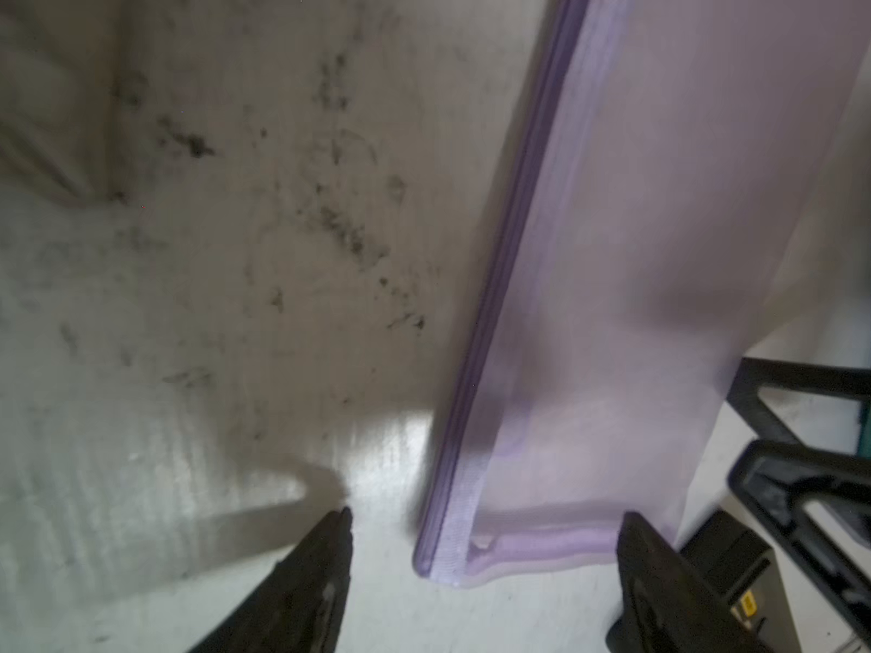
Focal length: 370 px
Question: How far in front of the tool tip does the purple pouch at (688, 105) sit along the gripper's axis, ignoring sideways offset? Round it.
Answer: Approximately 2in.

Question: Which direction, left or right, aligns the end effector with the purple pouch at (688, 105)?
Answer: Right, as far as I can tell.

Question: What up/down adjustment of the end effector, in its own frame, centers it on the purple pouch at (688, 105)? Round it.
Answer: It's 4in up.

